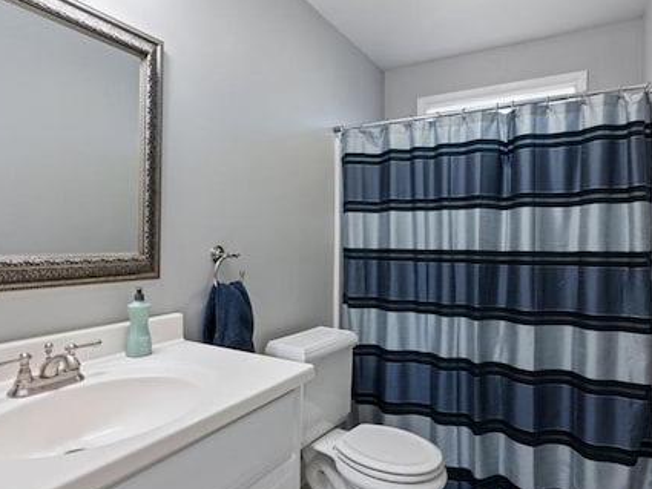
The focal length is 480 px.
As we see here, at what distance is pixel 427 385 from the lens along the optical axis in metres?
2.21

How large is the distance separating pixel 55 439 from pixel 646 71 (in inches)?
105

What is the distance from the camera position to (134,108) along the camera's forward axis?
1420 mm

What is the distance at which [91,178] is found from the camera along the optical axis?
133 cm

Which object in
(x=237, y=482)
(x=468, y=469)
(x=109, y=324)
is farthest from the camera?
(x=468, y=469)

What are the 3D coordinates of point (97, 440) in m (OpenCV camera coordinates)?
(-0.54, 0.46, 1.12)

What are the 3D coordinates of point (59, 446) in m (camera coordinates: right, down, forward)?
(-0.60, 0.46, 1.07)

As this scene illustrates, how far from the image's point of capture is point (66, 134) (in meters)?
1.27

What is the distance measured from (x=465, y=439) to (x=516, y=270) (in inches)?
30.8

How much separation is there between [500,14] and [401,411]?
6.42 feet

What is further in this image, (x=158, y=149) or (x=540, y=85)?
(x=540, y=85)

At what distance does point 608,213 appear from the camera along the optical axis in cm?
185

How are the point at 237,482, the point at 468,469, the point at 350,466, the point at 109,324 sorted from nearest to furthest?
the point at 237,482 < the point at 109,324 < the point at 350,466 < the point at 468,469

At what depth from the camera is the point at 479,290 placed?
6.84 ft

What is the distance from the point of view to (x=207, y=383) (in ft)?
3.68

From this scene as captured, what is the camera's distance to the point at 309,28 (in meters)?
2.25

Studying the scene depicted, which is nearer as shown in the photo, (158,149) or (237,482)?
(237,482)

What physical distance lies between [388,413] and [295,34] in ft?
5.96

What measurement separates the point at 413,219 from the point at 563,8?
1213mm

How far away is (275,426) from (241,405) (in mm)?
167

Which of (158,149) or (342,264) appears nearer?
(158,149)

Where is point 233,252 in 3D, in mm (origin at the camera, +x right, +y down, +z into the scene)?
(-344, 29, 1772)

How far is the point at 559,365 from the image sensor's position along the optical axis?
1.94 meters
